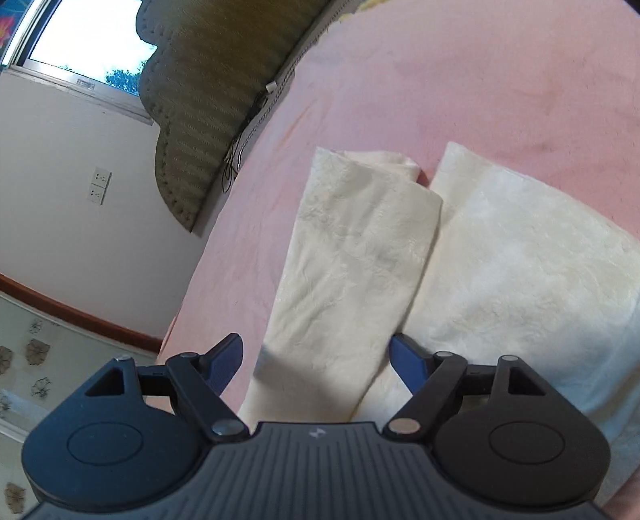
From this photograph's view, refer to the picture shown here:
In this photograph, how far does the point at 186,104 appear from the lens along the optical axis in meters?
1.11

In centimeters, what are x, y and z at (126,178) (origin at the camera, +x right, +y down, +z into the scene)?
(-91.1, -39.5, 118.5)

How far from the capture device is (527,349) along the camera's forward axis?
0.274 feet

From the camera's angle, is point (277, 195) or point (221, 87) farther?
point (221, 87)

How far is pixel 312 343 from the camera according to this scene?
0.438 ft

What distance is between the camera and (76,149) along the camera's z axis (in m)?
1.03

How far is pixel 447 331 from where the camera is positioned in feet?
0.38

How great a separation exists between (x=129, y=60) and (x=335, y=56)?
126.0cm

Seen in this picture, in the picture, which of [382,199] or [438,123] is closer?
[382,199]

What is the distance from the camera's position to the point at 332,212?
0.442 ft

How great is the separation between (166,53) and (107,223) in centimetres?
86.4

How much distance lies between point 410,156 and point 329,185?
0.258ft

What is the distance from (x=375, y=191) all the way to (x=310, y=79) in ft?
1.44

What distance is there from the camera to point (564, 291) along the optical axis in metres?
0.08

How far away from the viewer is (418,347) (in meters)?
0.12

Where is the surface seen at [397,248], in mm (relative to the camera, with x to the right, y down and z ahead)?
(33, -5, 128)

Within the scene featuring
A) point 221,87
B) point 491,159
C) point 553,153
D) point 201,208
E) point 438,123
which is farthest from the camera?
point 201,208

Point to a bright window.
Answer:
(79,47)
